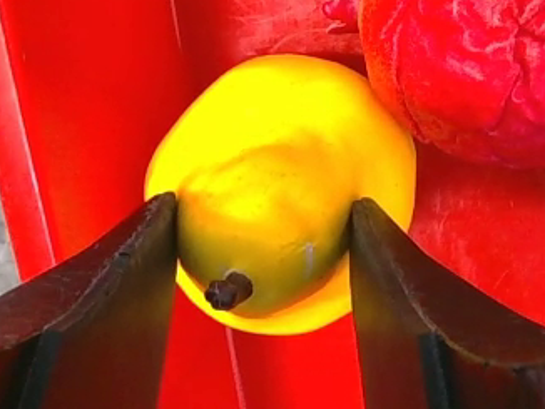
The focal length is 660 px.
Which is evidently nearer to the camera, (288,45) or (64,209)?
(64,209)

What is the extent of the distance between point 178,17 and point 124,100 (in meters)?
0.04

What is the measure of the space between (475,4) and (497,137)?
0.092 ft

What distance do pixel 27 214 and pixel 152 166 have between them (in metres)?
0.03

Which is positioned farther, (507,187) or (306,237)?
(507,187)

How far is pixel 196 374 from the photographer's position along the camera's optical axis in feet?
0.32

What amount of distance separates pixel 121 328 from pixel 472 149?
0.09 m

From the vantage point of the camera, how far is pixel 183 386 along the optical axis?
87 mm

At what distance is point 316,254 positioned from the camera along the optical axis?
10.8 centimetres

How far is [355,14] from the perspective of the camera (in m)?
0.16

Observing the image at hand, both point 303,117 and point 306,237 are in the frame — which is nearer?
point 306,237

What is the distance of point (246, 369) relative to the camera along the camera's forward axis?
0.804 ft

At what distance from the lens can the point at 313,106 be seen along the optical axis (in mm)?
155

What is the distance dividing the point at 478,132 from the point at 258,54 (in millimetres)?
89

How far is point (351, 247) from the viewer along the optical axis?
0.13 metres

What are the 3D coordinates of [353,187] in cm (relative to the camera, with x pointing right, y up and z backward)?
(1.8, 0.4, -14.6)

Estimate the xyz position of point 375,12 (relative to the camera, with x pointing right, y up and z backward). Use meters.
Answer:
(0.022, 0.042, -0.139)

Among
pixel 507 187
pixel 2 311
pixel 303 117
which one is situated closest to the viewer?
pixel 2 311

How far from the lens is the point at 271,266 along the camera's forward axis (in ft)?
0.42

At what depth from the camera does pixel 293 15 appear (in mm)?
195

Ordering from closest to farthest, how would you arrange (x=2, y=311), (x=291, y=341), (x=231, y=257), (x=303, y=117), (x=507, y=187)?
(x=2, y=311) < (x=231, y=257) < (x=303, y=117) < (x=507, y=187) < (x=291, y=341)

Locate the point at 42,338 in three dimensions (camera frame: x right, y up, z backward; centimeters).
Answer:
(-2.6, -1.5, -7.5)

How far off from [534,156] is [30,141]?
0.11 m
